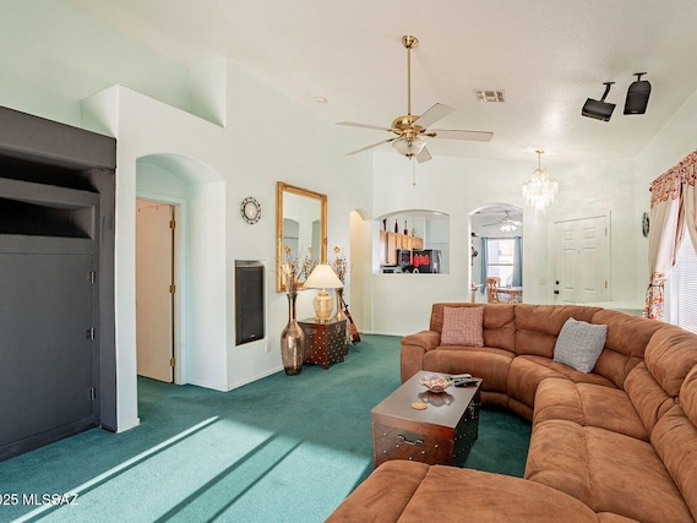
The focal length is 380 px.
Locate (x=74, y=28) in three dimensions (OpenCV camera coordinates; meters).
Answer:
(-2.38, -2.02, 3.44)

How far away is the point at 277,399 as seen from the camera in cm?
385

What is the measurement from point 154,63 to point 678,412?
5177mm

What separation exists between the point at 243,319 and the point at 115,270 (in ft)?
5.11

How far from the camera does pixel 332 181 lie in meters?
6.03

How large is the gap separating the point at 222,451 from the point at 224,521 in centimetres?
79

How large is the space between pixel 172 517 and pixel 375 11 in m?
3.42

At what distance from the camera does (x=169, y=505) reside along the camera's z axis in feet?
7.23

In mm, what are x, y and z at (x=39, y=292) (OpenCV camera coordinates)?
(-2277, 227, 2941)

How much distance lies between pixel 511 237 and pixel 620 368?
932cm

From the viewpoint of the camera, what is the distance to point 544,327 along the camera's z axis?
3667 mm

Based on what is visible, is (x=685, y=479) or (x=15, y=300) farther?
(x=15, y=300)

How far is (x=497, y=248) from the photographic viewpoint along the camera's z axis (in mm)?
11755

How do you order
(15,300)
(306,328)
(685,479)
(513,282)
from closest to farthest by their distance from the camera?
1. (685,479)
2. (15,300)
3. (306,328)
4. (513,282)

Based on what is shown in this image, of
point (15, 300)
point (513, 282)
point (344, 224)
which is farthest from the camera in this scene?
point (513, 282)

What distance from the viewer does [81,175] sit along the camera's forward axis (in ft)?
10.7

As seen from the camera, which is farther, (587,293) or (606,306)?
(587,293)

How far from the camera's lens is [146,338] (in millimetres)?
4643

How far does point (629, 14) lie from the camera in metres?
2.28

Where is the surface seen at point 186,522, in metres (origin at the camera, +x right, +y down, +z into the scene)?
(-0.85, 1.37, 2.06)

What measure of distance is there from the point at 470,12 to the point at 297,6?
128 centimetres

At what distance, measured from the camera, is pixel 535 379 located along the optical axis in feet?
9.92

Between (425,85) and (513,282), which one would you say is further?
(513,282)
